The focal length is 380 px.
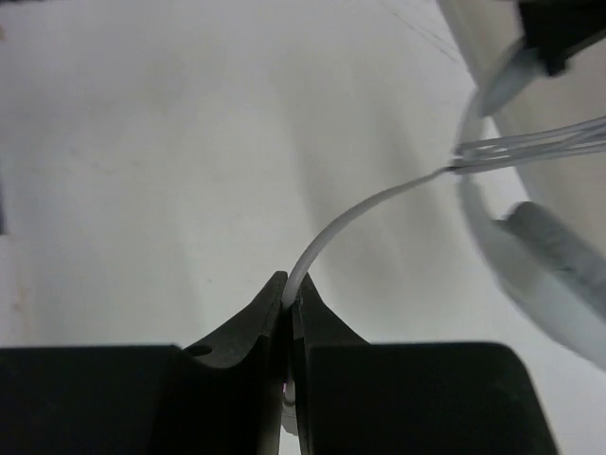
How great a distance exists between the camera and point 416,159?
54.8cm

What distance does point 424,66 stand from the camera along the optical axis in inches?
23.44

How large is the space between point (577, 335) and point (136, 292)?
431 mm

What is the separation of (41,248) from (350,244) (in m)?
0.39

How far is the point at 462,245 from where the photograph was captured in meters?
0.52

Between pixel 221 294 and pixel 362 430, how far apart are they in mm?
451

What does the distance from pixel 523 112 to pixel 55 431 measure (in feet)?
2.29

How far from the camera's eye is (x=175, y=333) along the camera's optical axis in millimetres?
444

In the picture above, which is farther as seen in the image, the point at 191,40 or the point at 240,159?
the point at 191,40

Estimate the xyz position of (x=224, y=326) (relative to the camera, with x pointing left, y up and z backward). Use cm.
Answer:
(1.9, -2.3, -9.1)

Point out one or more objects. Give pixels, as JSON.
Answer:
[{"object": "thin grey cable", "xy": [353, 209]}]

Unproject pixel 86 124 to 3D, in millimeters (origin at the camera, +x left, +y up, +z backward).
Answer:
(292, 141, -495)

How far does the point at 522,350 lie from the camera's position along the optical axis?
0.49 m

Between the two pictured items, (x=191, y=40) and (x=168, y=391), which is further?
(x=191, y=40)

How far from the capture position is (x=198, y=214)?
485 mm

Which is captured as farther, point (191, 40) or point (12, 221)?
point (191, 40)

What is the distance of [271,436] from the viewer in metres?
0.07

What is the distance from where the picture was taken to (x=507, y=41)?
0.58 m
